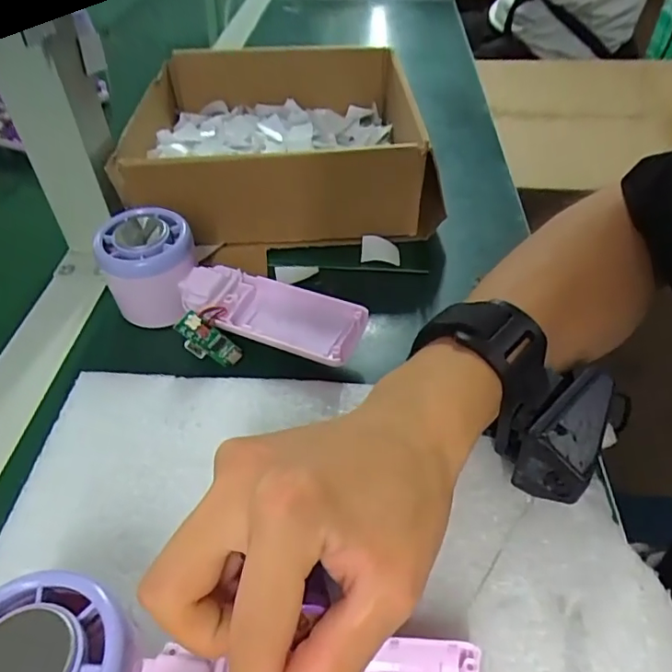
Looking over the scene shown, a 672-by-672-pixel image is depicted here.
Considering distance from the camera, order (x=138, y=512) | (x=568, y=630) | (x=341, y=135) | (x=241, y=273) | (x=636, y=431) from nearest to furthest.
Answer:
(x=568, y=630)
(x=138, y=512)
(x=241, y=273)
(x=341, y=135)
(x=636, y=431)

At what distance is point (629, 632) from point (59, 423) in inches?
10.76

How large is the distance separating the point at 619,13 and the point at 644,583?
114.9 cm

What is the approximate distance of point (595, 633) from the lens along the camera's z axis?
20.7cm

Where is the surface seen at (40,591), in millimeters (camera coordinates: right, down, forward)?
(-94, 82, 173)

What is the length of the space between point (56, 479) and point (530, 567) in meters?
0.217

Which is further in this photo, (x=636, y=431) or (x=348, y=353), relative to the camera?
(x=636, y=431)

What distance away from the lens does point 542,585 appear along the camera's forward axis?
22.0cm

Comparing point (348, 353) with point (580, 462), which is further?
point (348, 353)

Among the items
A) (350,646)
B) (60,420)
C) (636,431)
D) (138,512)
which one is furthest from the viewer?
(636,431)

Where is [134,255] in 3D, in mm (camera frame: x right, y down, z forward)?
(-116, -46, 311)

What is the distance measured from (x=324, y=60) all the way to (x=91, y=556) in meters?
0.448

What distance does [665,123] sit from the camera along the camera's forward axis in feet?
2.711

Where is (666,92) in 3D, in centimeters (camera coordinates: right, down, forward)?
(49.8, -36.7, 81.5)

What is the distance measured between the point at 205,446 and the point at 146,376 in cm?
6.0

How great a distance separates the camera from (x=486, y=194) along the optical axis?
447mm

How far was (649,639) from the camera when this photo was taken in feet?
0.673

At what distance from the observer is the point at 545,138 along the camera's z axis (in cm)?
76.4

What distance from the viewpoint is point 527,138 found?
0.752 m

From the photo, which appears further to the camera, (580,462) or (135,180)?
(135,180)

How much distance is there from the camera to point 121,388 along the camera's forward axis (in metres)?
0.295

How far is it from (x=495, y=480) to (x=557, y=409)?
0.150ft

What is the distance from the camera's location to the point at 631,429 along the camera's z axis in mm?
936
